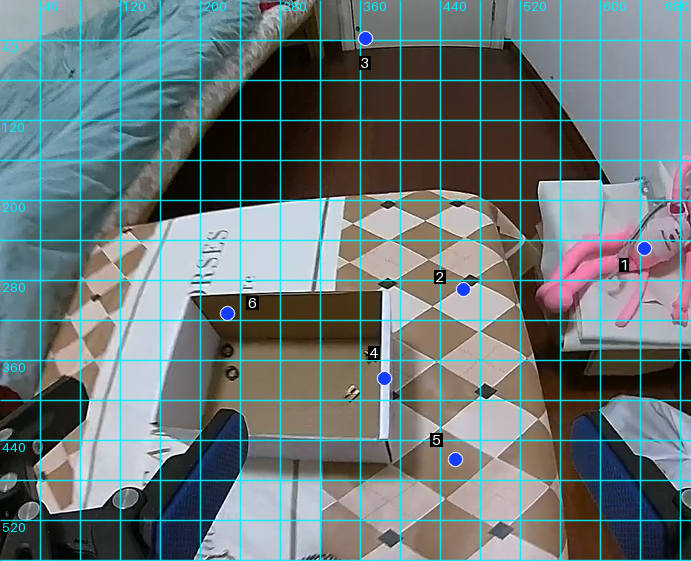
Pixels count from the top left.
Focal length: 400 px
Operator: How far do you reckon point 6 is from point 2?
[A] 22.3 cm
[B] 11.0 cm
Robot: A
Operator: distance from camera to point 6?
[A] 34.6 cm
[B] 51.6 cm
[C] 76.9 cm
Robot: A
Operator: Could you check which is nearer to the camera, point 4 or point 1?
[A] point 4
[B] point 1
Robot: A
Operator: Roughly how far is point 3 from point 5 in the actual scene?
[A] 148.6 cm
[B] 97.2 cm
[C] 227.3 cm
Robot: C
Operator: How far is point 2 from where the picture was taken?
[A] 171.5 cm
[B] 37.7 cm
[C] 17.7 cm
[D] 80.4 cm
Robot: B
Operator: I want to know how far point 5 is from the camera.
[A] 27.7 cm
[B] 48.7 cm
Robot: A
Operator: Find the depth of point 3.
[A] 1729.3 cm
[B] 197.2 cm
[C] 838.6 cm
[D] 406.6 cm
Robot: B
